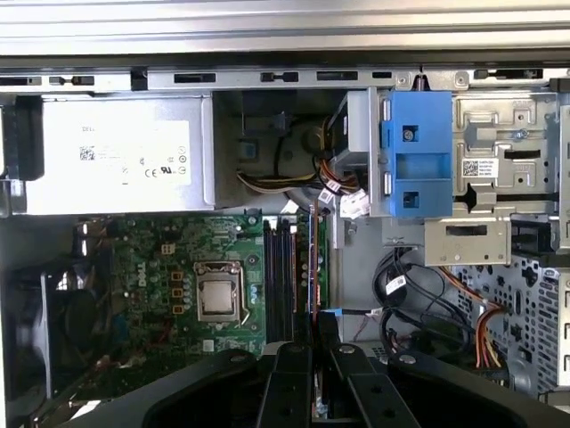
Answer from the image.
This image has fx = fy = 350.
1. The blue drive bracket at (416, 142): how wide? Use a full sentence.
The width across the blue drive bracket at (416, 142) works out to 41 millimeters.
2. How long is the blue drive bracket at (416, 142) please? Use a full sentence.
Judging from the image, the blue drive bracket at (416, 142) is about 81 millimeters long.
